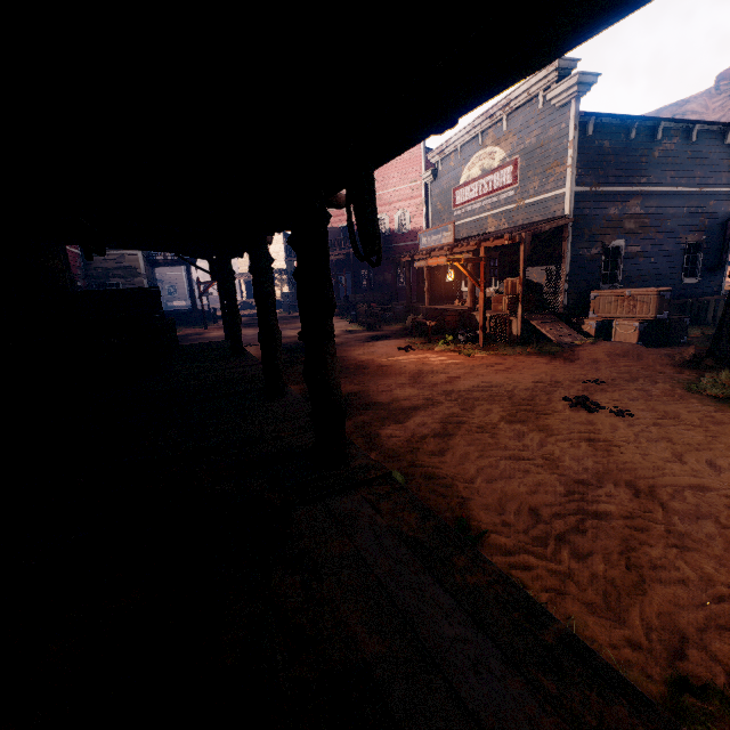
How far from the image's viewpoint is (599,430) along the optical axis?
5906 mm

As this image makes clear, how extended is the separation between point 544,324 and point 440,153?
11843 millimetres

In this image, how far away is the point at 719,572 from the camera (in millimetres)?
3092

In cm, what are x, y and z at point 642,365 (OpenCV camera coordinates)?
(704, 1, 926)

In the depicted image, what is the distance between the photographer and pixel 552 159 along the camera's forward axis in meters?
12.4

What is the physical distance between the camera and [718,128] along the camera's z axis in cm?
1309

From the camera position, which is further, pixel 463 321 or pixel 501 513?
pixel 463 321

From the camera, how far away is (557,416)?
6.51 meters

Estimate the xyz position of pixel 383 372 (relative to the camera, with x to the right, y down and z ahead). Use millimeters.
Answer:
(533, 210, 10344)

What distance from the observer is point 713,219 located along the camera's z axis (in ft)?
45.8

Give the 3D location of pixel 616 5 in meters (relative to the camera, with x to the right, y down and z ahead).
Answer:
(0.79, -1.12, 1.14)

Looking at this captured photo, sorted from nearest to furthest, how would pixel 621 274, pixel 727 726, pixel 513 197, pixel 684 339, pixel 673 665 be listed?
pixel 727 726 < pixel 673 665 < pixel 684 339 < pixel 621 274 < pixel 513 197

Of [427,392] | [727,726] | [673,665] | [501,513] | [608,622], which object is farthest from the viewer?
[427,392]

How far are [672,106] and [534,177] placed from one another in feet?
242

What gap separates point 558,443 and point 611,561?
2429 millimetres

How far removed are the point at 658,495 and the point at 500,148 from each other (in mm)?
14973

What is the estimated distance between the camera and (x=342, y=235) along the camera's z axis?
3231 centimetres

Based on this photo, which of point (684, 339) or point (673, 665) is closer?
point (673, 665)

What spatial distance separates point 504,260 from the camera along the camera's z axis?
15.4m

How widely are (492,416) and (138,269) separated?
23387mm

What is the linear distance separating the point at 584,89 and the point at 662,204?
5.20 metres

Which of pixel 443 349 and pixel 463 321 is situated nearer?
pixel 443 349

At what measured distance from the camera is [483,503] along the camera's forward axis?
4227 millimetres
